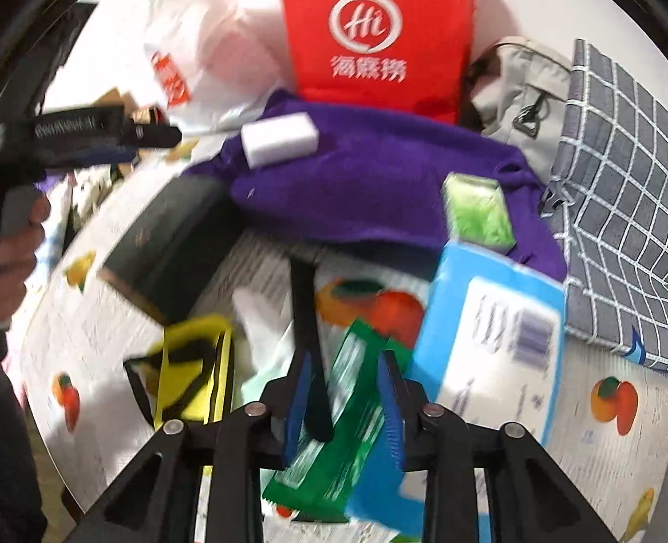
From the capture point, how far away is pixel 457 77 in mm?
231

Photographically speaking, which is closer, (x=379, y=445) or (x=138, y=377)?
(x=379, y=445)

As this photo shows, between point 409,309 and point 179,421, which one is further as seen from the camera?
point 409,309

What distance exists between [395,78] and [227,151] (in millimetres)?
218

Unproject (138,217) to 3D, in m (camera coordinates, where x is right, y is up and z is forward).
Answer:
(-0.173, 0.050, 0.193)

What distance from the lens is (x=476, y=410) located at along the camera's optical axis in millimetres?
99

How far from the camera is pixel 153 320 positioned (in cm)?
17.1

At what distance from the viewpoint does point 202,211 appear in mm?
189

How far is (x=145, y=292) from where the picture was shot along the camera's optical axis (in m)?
0.156

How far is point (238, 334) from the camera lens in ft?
0.565

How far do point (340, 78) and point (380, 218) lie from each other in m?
0.220

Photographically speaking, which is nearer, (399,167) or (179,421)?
(179,421)

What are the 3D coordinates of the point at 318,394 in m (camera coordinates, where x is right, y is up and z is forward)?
(-0.009, -0.067, 0.139)

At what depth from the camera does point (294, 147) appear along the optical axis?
0.931 ft

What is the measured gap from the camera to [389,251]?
189mm

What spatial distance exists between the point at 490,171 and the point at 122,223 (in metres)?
0.474

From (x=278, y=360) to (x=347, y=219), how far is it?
0.138 meters

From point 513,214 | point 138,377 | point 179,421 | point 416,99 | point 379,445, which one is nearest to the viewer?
point 179,421

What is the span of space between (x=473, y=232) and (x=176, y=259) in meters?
0.223

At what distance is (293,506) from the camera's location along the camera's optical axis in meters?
0.106

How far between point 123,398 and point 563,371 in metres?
0.367

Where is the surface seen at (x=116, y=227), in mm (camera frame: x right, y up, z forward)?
(-308, 68, 292)

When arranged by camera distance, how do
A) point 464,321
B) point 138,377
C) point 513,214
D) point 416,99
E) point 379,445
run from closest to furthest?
1. point 379,445
2. point 464,321
3. point 138,377
4. point 513,214
5. point 416,99
